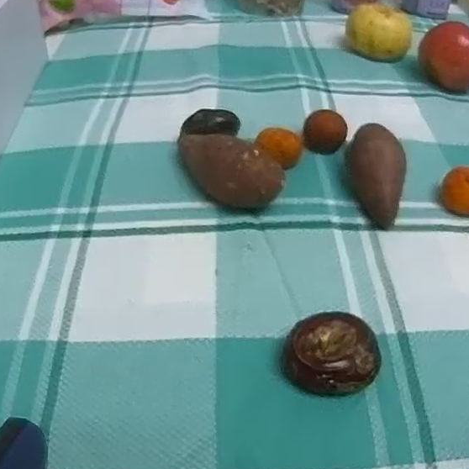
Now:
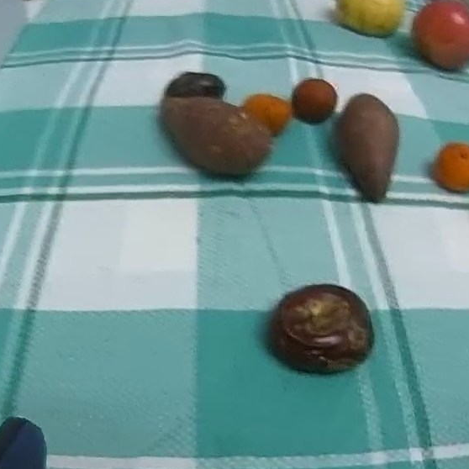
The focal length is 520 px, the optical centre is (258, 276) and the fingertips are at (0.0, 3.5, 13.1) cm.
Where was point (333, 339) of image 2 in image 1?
[341, 364]
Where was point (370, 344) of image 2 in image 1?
[376, 366]
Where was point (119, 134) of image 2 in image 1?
[140, 170]
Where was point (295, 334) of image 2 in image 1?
[306, 360]
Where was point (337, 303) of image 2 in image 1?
[345, 329]
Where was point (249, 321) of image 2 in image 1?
[264, 348]
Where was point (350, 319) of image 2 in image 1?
[357, 345]
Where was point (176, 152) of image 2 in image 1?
[194, 187]
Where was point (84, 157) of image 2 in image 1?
[107, 194]
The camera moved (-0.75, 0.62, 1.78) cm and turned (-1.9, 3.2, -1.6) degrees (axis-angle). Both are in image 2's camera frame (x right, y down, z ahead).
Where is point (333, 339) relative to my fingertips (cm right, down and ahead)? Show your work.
Match in image 1: (341, 364)
Lens distortion: small
With the camera's turn undone = (341, 364) rotated by (1.9, -3.2, 1.6) degrees = (309, 348)
Parallax in x = 309 − 333 = -24 px
Pixels from centre = 309 − 258 = 51 px
Depth = (focal length × move right − pixels from centre × move ahead) ÷ parallax = (520 × (-0.75) − 51 × 1.78) ÷ (-24) = (-390 − 90.78) ÷ (-24) = -480.78 ÷ (-24) = 20.0 cm
Right of the camera = (x − centre x) × depth ÷ focal length = (333 − 258) × 20.0 ÷ 520 = 2.9 cm
Down from the camera = (y − centre y) × depth ÷ focal length = (339 − 276) × 20.0 ÷ 520 = 2.4 cm
Offset = (right, down, depth) − fingertips = (2.9, 2.4, 20.0) − (0.0, 3.5, 13.1) = (2.9, -1.1, 6.9) cm
Would closing now pinch that exact spot? no
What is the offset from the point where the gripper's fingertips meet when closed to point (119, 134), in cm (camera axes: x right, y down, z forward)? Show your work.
Match in image 1: (140, 170)
Lens distortion: too large to triangulate
Depth by eye ≈ 32.1 cm
Right of the camera ≈ -9.0 cm
Down from the camera ≈ -9.3 cm
Offset = (right, down, depth) − fingertips = (-9.0, -9.3, 32.1) − (0.0, 3.5, 13.1) = (-9.0, -12.8, 19.0) cm
Would closing now pinch that exact spot? no
